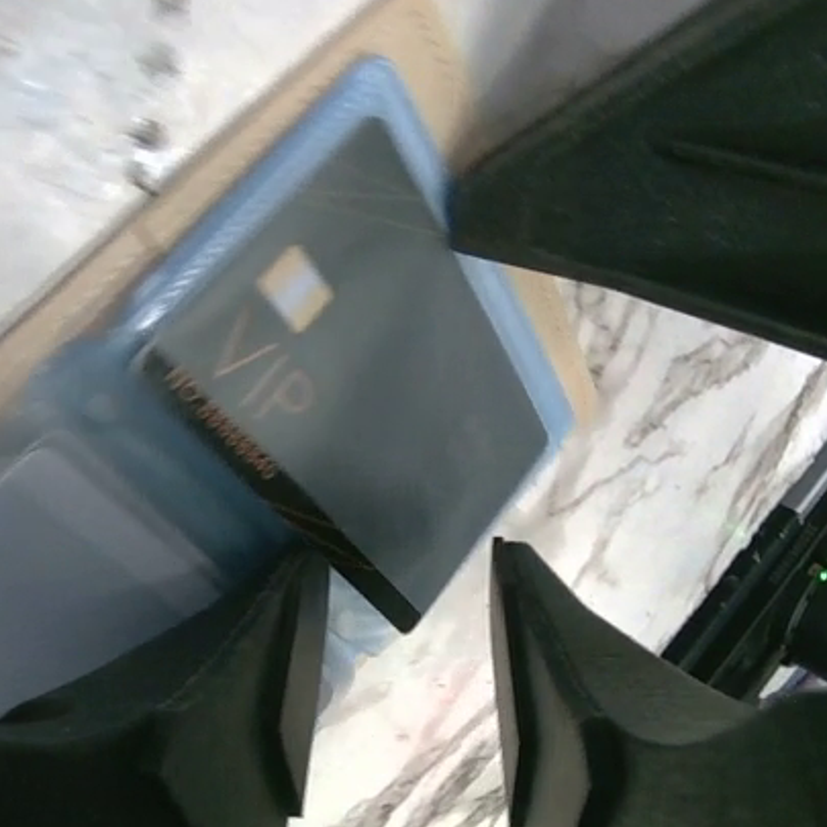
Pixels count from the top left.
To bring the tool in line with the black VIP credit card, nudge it left.
